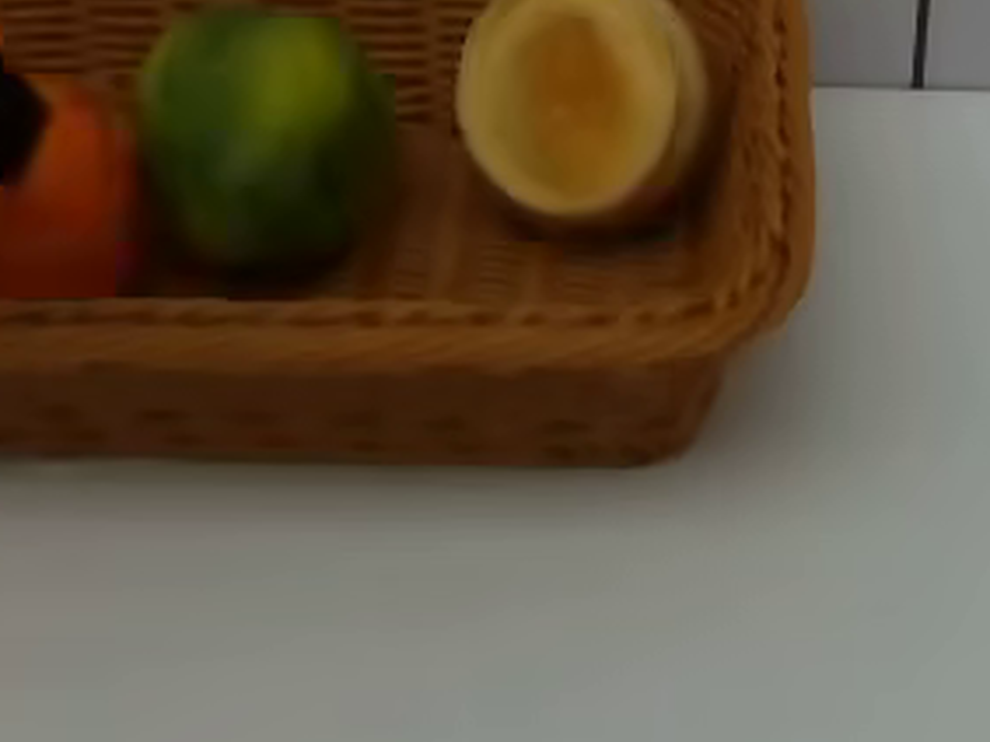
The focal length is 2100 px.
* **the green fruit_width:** 6.6 centimeters
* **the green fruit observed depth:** 53.8 centimeters
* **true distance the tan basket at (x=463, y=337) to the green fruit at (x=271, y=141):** 10.8 centimeters
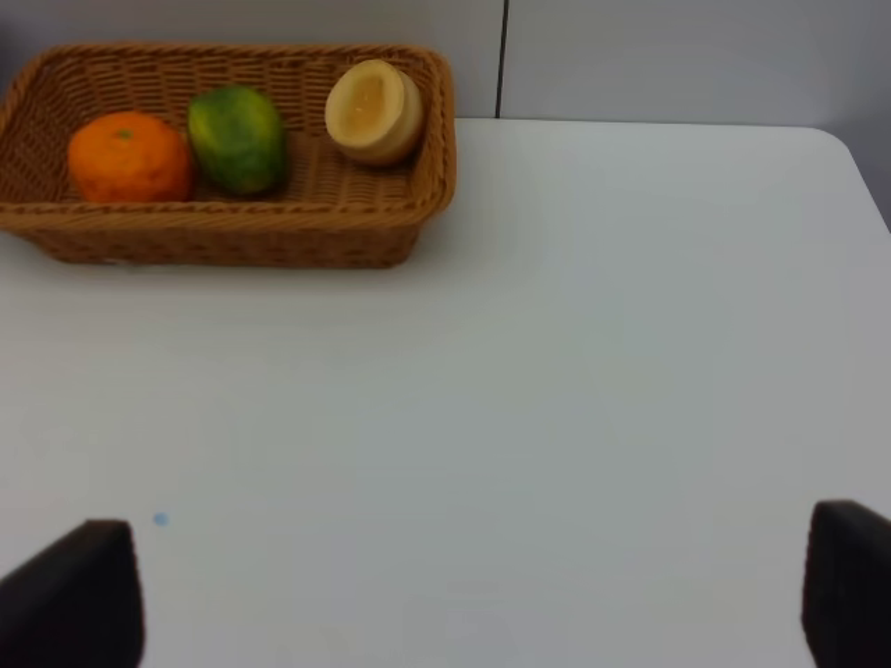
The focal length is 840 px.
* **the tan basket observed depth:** 47.2 centimeters
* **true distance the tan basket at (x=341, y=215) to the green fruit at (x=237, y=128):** 12.0 centimeters
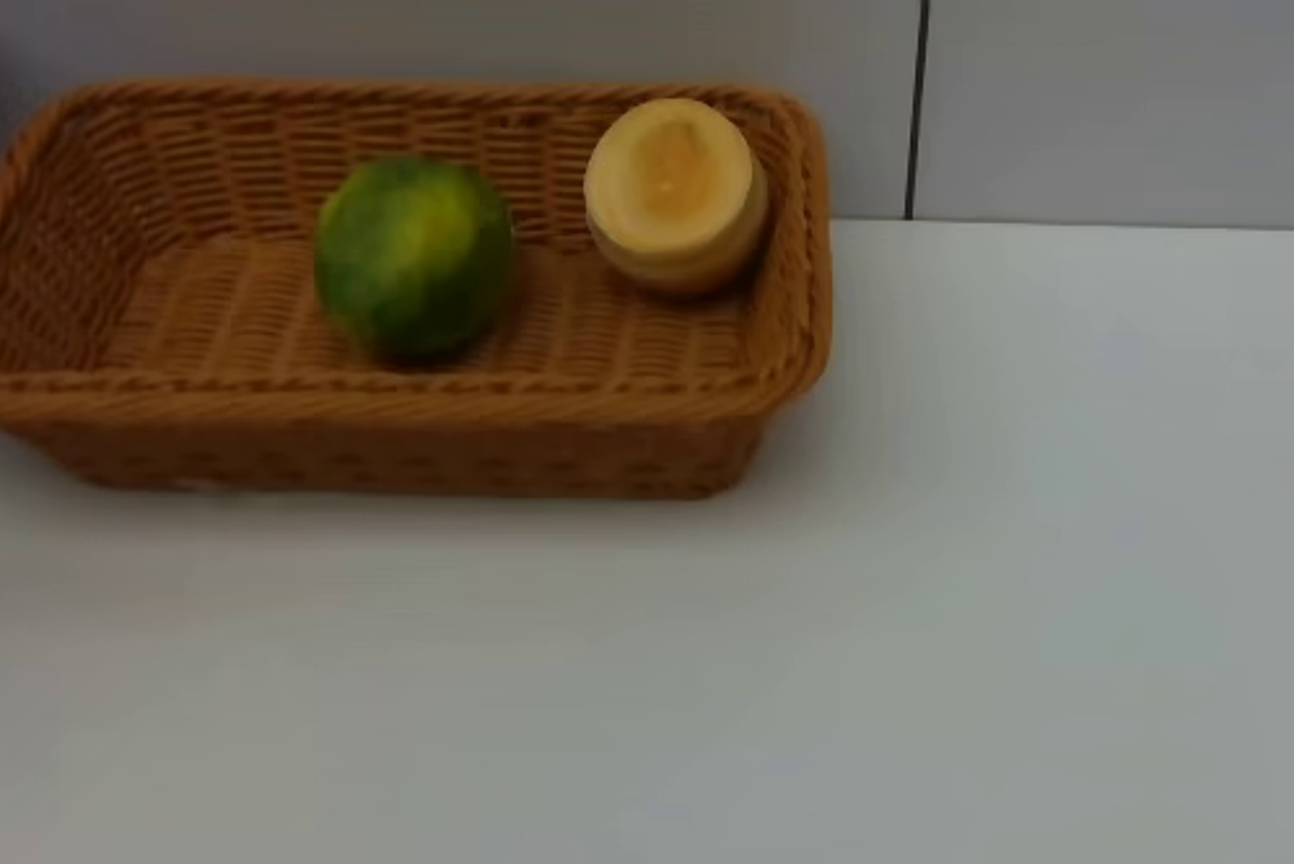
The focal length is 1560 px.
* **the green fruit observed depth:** 53.6 centimeters
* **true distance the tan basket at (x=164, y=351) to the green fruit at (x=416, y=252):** 11.4 centimeters
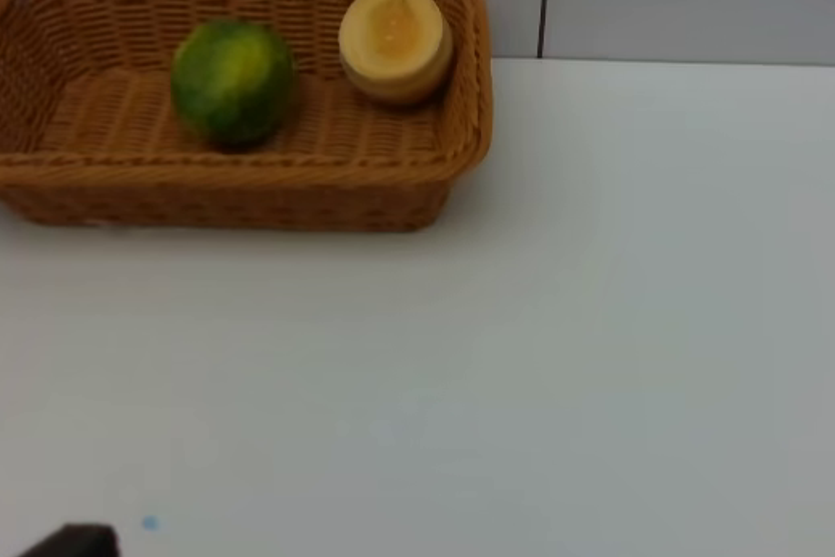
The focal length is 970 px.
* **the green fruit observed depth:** 53.6 centimeters
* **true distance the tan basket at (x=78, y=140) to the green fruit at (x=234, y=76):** 11.4 centimeters
